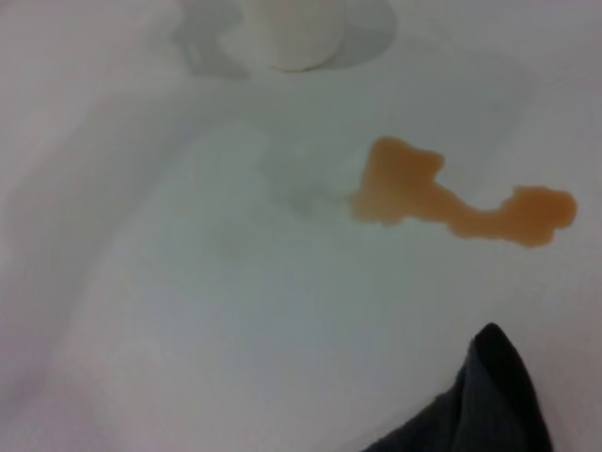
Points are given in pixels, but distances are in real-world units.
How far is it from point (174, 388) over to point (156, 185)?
approximately 11.7 cm
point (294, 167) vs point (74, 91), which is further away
point (74, 91)
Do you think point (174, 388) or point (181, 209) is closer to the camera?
point (174, 388)
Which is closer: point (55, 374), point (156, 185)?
point (55, 374)
